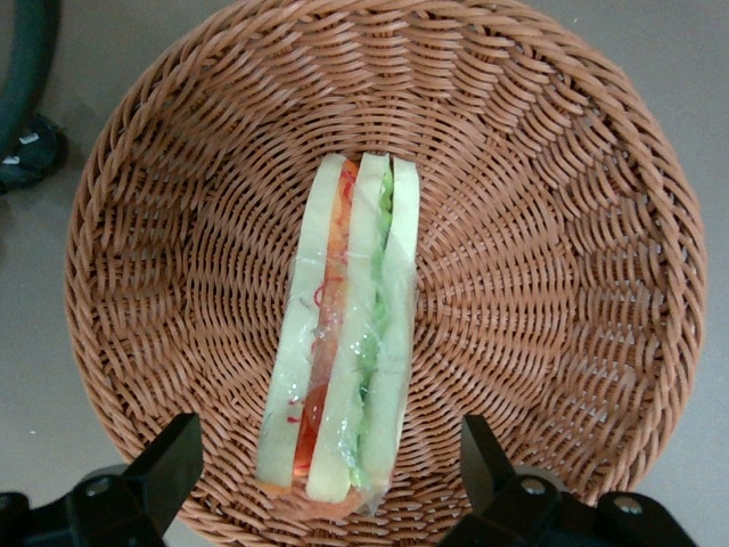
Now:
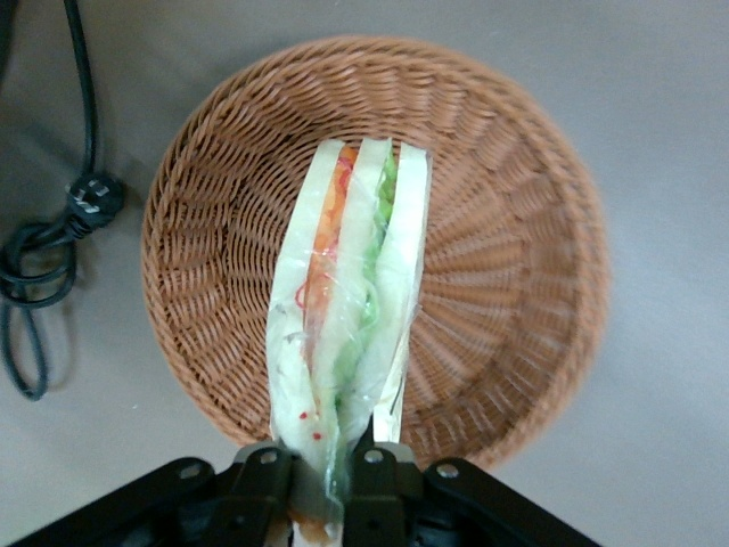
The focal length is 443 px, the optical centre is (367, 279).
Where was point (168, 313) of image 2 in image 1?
[95, 317]
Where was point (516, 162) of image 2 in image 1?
[594, 181]
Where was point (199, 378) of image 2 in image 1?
[128, 410]
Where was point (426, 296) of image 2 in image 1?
[443, 336]
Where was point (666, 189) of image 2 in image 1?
out of view
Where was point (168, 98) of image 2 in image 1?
[141, 32]
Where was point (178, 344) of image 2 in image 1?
[103, 361]
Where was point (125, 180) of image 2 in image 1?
[65, 128]
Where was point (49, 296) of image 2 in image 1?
out of view
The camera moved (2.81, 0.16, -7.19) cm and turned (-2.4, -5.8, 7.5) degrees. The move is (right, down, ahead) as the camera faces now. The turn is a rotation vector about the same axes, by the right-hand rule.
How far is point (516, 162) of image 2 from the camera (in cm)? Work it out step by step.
Match in image 1: (594, 181)
Lens distortion: small
With the camera's turn undone = (594, 181) rotated by (2.4, 5.8, -7.5) degrees = (640, 121)
Disparity in x = 640 - 516 = 124 px
Pixels from centre = 640 - 367 = 273 px
Depth = (focal length · move right - pixels from centre · move ahead) / disparity = (443 · 2.81 - 273 · (-7.19)) / 124 = (1244.83 - (-1962.87)) / 124 = 3207.7 / 124 = 25.9 cm
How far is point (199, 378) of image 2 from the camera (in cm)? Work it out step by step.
Match in image 1: (128, 410)
Lens distortion: small
With the camera's turn undone = (128, 410) rotated by (2.4, 5.8, -7.5) degrees = (202, 410)
Disparity in y = 410 - 378 = 32 px
Pixels from centre = 410 - 279 = 131 px
Depth = (focal length · move down - pixels from centre · move ahead) / disparity = (443 · 0.16 - 131 · (-7.19)) / 32 = (70.88 - (-941.89)) / 32 = 1012.77 / 32 = 31.6 cm
